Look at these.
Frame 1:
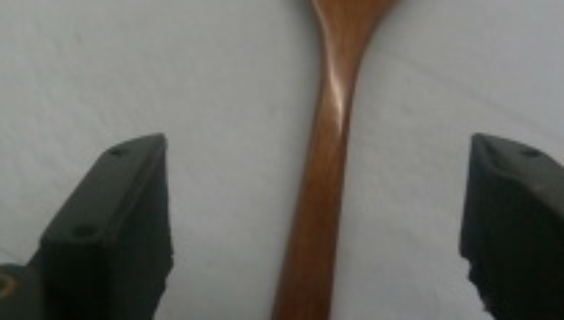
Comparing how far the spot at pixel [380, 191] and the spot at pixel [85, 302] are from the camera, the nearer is the spot at pixel [85, 302].
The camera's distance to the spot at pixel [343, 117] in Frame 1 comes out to 14.4cm.
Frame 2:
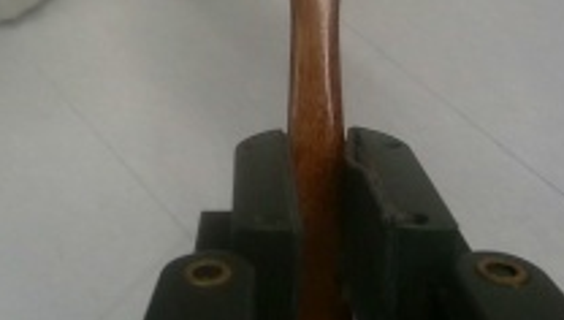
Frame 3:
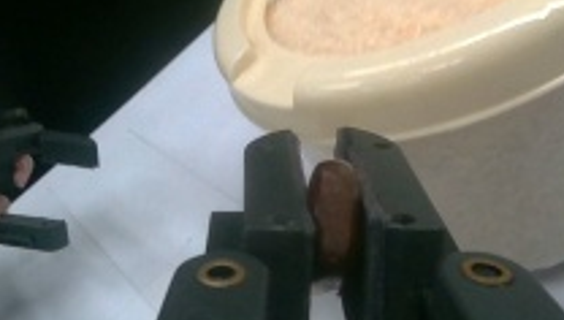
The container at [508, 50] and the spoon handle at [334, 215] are 11.0cm apart.
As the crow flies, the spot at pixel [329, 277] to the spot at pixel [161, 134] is 46.9cm.
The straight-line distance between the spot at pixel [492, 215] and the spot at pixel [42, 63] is 114.8cm.
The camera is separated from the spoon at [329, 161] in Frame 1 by 14.3cm.
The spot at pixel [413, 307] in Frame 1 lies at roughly 14.8cm from the camera.
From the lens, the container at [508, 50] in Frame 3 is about 17.5cm away.
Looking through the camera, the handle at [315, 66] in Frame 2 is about 9.7cm away.
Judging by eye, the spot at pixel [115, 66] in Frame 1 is 15.3cm from the camera.
